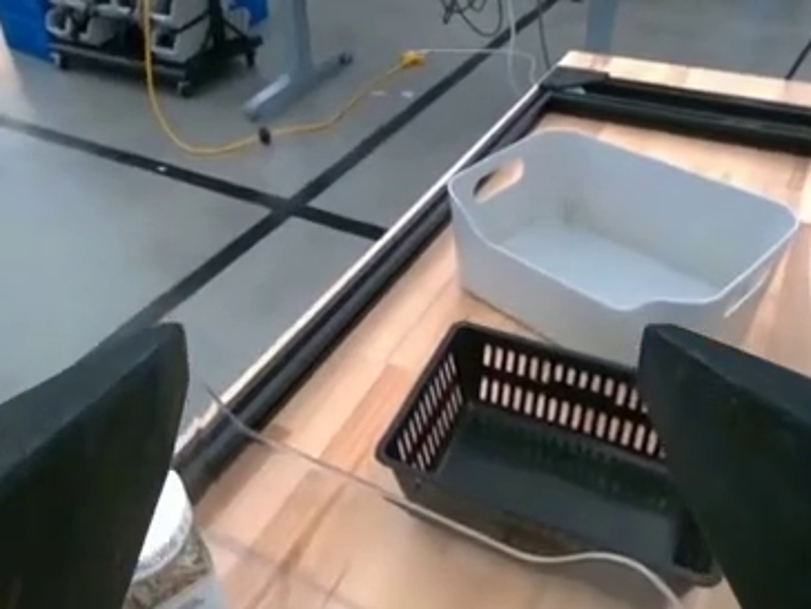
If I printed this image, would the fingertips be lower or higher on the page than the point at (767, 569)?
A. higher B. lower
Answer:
A.
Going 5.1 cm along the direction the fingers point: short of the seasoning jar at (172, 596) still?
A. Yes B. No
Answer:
A.
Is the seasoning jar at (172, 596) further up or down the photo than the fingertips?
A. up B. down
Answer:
B.
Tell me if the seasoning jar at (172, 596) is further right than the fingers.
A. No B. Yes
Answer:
A.
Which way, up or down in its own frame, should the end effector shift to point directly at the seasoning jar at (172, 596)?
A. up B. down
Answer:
B.
